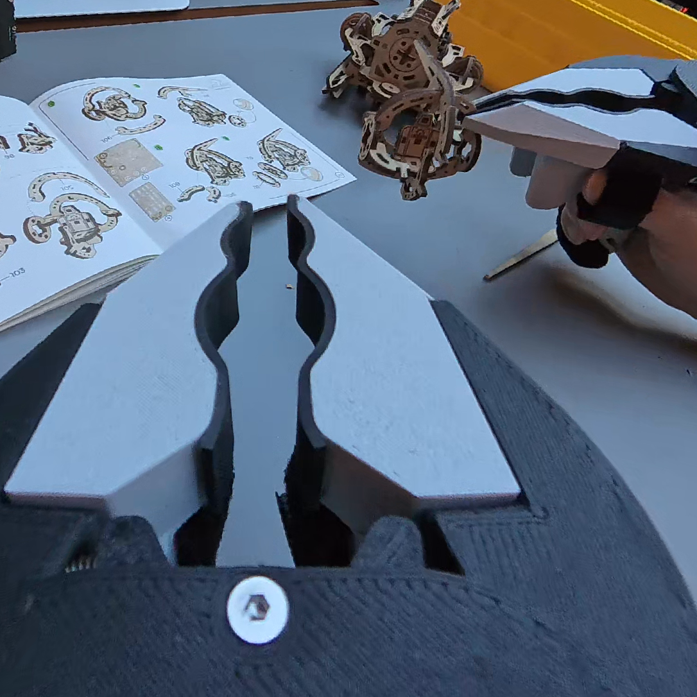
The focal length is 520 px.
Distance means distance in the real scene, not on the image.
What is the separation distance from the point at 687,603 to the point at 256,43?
0.462 m

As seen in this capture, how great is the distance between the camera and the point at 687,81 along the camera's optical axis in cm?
25.6

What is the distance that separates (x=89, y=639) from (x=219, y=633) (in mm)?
12

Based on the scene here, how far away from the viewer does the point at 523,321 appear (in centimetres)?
30.3

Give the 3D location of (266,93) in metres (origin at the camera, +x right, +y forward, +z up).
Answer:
(-0.063, 0.356, 0.195)

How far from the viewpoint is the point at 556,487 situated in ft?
0.243

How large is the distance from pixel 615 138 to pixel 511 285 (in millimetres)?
107

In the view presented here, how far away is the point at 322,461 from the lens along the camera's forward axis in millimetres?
75

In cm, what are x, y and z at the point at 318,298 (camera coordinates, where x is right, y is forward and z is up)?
(-0.7, 9.9, 1.1)

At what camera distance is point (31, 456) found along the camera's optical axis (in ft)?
0.221

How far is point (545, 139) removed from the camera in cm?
23.1

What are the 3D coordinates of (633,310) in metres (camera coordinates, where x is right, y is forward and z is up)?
(0.170, 0.349, 0.030)

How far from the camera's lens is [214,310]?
97 millimetres

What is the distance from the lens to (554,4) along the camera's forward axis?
426 mm

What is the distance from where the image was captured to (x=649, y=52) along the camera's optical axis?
0.409 metres
